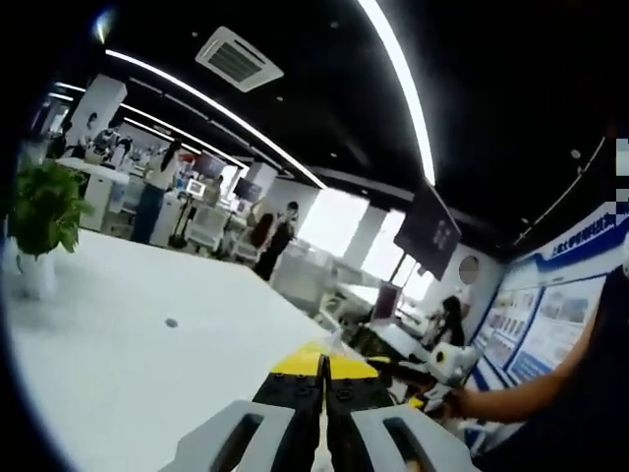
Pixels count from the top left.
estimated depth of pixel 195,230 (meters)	2.43
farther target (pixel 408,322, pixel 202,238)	pixel 202,238
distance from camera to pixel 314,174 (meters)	5.15
